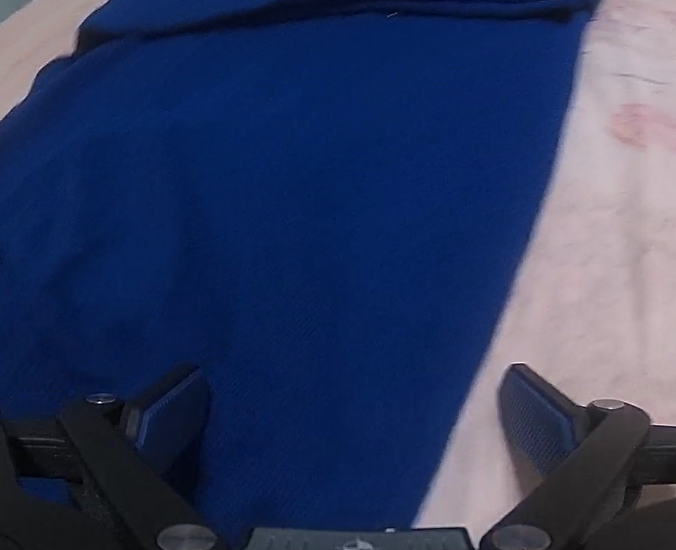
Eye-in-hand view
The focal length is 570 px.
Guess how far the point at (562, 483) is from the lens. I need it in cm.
7.1 cm.
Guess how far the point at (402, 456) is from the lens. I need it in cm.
15.4 cm.
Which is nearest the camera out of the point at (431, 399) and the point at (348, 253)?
The point at (431, 399).
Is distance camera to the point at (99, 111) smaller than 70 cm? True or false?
True.
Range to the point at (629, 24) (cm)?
26.8 cm.
